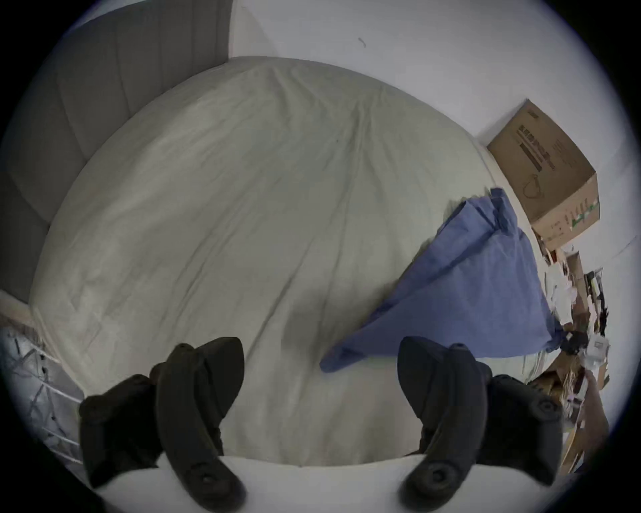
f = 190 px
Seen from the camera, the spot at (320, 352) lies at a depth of 162 millimetres.
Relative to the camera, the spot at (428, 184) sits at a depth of 300 millimetres.
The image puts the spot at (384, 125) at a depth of 356 millimetres.
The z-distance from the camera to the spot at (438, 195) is 296 millimetres.
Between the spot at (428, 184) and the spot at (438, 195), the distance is 28 millimetres.
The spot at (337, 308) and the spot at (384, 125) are 418 millimetres apart.
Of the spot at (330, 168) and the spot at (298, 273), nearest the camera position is the spot at (298, 273).
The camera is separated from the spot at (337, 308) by 180 millimetres.
